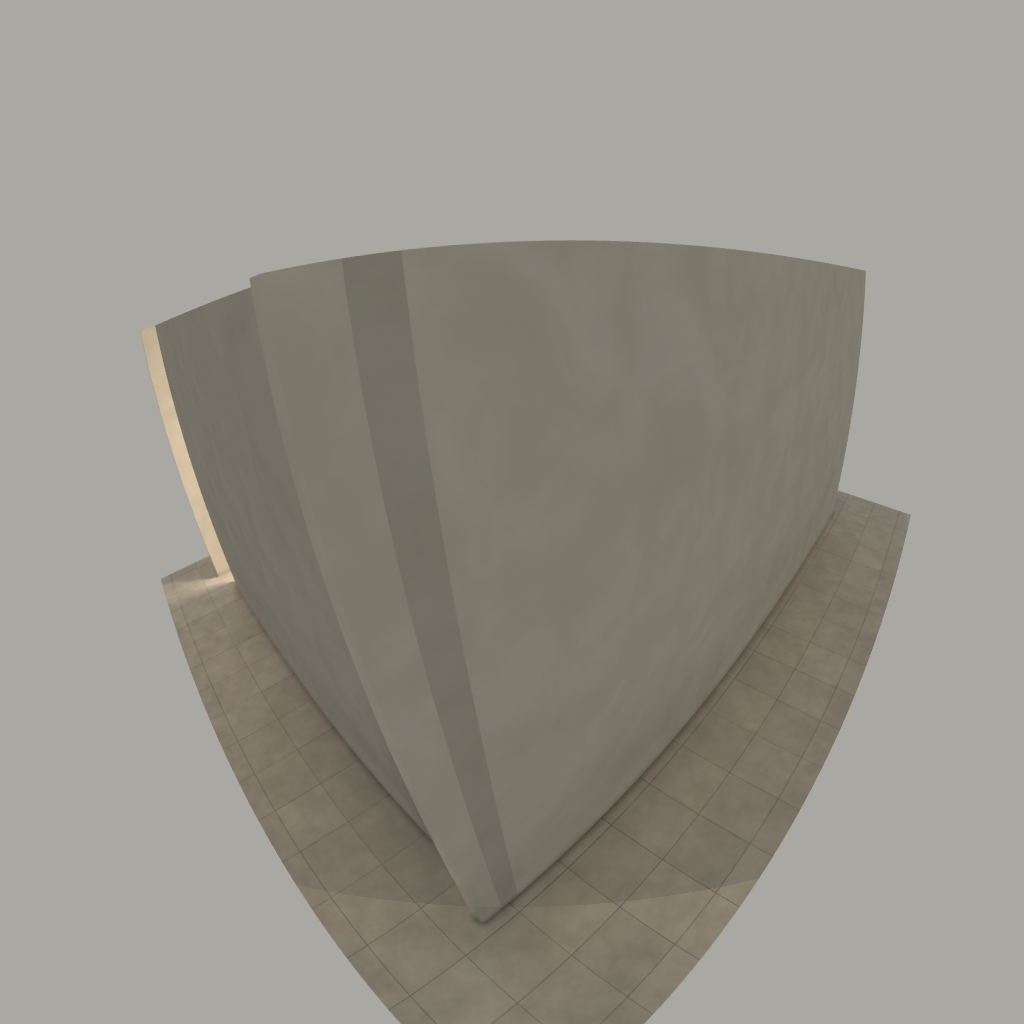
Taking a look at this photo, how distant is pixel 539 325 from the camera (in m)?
0.913

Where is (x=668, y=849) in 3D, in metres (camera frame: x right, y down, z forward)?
(0.752, 1.622, 1.960)

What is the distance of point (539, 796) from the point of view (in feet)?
5.158

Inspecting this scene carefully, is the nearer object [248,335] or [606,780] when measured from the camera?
[248,335]

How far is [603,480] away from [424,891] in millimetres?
2065

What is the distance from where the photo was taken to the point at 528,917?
1.733 metres

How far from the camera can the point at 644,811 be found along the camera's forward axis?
7.128 feet

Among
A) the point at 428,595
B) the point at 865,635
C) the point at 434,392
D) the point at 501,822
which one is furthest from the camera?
the point at 865,635

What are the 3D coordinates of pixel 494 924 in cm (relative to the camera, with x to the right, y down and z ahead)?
(-7.8, 183.3, 171.0)

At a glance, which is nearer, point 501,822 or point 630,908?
point 501,822

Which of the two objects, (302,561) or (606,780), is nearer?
(302,561)

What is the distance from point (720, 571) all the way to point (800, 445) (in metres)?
1.129

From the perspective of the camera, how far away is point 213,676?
3.168m

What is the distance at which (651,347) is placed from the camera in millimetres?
1200

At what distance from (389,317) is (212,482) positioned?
2.644 metres

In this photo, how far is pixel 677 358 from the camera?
1.307 m

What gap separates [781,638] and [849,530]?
1.911 metres

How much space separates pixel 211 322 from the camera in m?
1.366

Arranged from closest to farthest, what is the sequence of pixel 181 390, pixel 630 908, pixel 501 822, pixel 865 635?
pixel 501 822
pixel 630 908
pixel 181 390
pixel 865 635

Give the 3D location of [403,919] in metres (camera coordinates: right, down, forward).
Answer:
(-0.495, 1.859, 1.731)

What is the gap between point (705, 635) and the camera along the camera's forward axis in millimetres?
2271

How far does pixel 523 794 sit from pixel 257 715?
2249 millimetres

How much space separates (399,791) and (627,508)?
5.626ft
